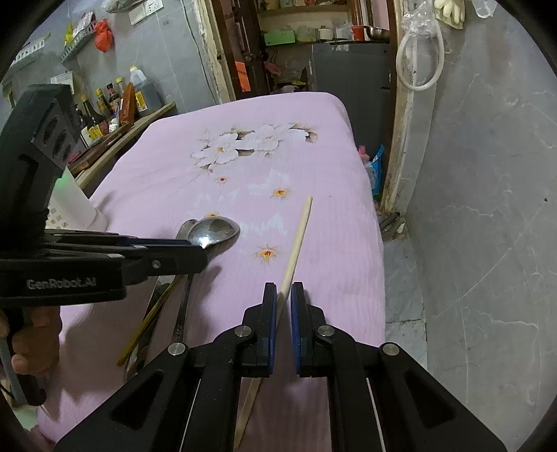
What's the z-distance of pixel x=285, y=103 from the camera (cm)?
36.6

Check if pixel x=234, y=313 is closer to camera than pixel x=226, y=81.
Yes.

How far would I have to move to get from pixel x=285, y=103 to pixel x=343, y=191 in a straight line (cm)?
28.9

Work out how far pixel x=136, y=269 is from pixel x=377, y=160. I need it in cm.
119.7

